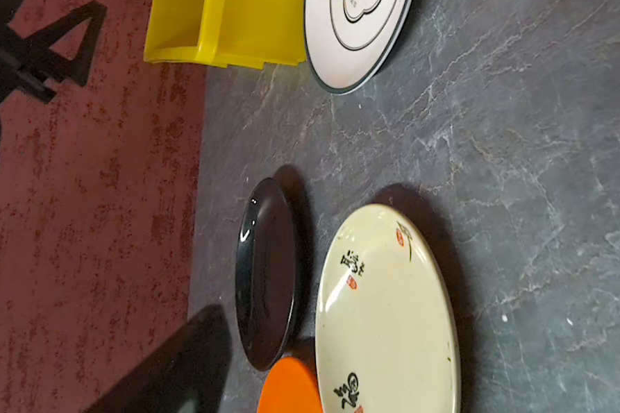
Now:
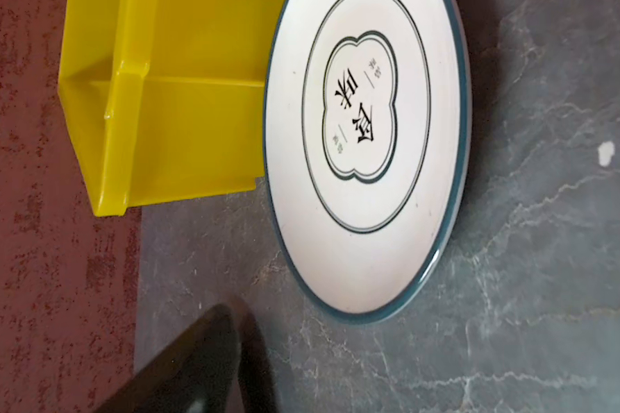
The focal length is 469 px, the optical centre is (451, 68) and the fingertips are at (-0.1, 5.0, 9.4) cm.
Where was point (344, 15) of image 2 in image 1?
out of view
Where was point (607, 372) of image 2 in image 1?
[494, 21]
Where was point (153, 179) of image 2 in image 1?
[232, 42]
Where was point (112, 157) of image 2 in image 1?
[208, 16]
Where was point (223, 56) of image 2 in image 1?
out of view
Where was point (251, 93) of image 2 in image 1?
out of view
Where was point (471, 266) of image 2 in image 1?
[431, 21]
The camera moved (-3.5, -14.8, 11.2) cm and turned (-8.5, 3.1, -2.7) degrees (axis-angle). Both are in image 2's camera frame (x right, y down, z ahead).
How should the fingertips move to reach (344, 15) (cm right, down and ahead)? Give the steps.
Match in image 1: out of view, so can't triangulate
Depth ≈ 25.9 cm
Right of the camera ≈ -5.9 cm
Down from the camera ≈ -2.7 cm
From the fingertips = (right, down, depth) − fingertips = (-5.9, -2.7, 25.9) − (-0.1, 5.0, 9.4) = (-5.8, -7.7, 16.5) cm
Is that point where the fingertips would close? no
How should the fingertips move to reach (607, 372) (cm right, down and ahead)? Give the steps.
Match in image 1: (494, 21)
Lens distortion: small
Corrected for the turn = (494, 21) rotated by (8.5, -3.1, 2.7) degrees = (473, -49)
Parallax in y = -49 − 372 = -421 px
Pixels from centre = -49 − 68 = -117 px
Depth = (focal length × move down − pixels from centre × move ahead) ÷ parallax = (469 × (-14.8) − (-117) × 11.2) ÷ (-421) = (-6941.2 − (-1310.4)) ÷ (-421) = -5630.8 ÷ (-421) = 13.4 cm
Right of the camera ≈ 4.5 cm
Down from the camera ≈ 8.2 cm
From the fingertips = (right, down, depth) − fingertips = (4.5, 8.2, 13.4) − (-0.1, 5.0, 9.4) = (4.6, 3.2, 4.0) cm
Is that point where the fingertips would close? no
